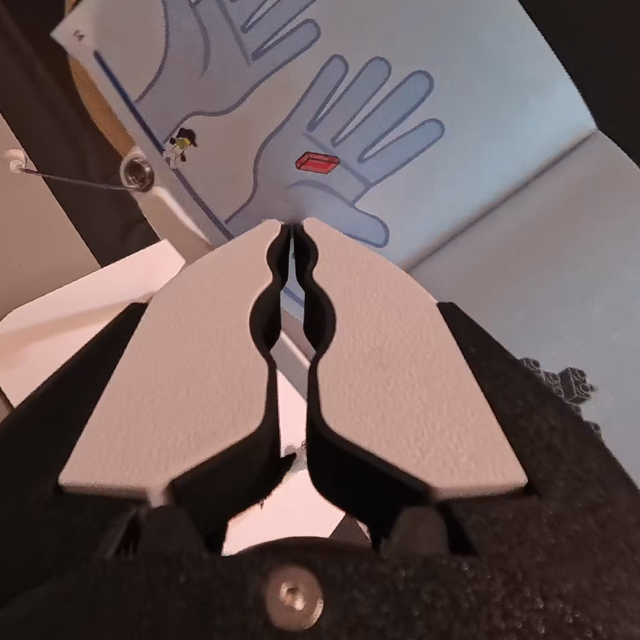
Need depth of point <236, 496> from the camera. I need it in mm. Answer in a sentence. In this image, the depth of point <236, 496> is roughly 75 millimeters.
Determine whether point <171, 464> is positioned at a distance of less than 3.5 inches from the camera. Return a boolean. True
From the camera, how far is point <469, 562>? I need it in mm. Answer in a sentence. In camera coordinates, point <469, 562> has a depth of 58 millimeters.
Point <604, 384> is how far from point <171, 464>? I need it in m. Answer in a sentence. The distance separating point <171, 464> and point <604, 384> is roughly 0.13 meters.
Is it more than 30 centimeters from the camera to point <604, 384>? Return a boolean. False
